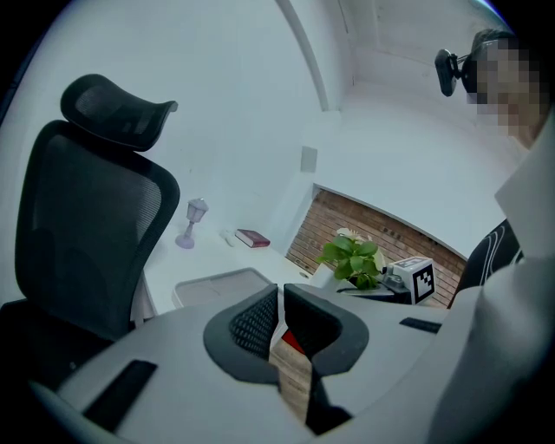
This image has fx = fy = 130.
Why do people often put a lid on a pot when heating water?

A lid traps heat, so the water boils faster.

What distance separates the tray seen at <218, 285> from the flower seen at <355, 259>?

Approximately 33.0 centimetres.

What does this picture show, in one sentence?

A wide-angle gripper view of a white room with a black mesh office chair, a white table holding several objects, and a person at the right edge.

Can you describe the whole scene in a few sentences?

Two dark gripper fingers reach into the view from the bottom, in a room with pale walls. A black mesh chair with a headrest stands on the left, and a white table holds a tray, a small purple lamp-like object, a dark red book-like item and a leafy green plant. Part of a person in light clothing is visible on the right, near a cube with a black-and-white marker.

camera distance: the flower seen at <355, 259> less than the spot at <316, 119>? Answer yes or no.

Yes.

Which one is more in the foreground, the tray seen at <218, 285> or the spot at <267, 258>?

The tray seen at <218, 285>.

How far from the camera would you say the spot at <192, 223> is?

Approximately 42.6 centimetres.

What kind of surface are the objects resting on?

A white tabletop.

